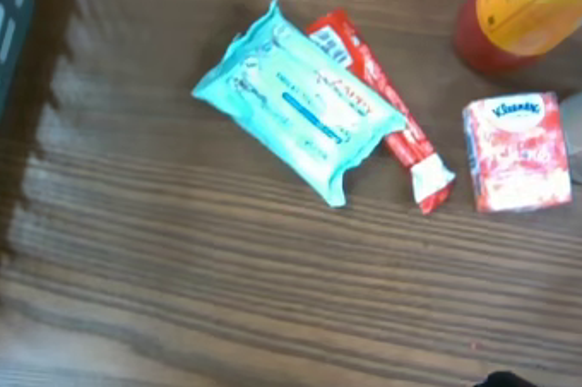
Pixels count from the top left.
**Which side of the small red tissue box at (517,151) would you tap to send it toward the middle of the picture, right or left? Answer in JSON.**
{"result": "right"}

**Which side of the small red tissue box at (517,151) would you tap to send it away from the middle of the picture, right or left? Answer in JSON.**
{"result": "left"}

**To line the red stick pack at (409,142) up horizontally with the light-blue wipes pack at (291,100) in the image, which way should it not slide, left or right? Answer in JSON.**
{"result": "right"}

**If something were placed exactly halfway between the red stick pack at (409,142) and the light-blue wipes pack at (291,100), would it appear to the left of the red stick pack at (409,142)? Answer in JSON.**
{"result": "yes"}

